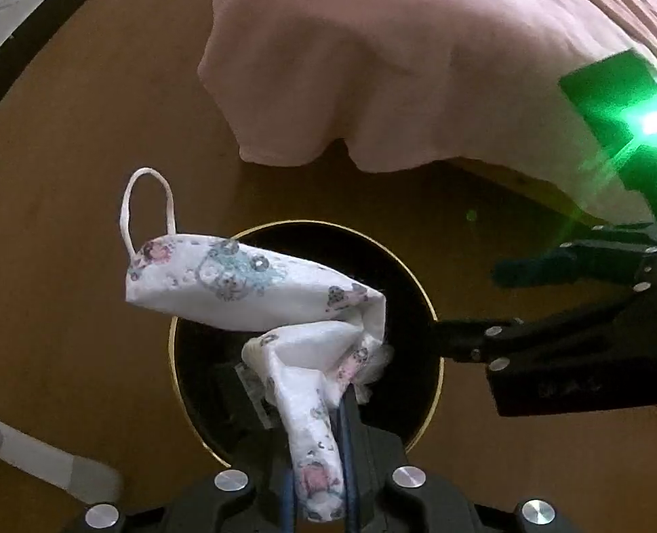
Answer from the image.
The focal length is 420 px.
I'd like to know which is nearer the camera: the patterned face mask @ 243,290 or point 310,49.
the patterned face mask @ 243,290
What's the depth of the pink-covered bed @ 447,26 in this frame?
29.6 centimetres
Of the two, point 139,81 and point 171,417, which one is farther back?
point 139,81
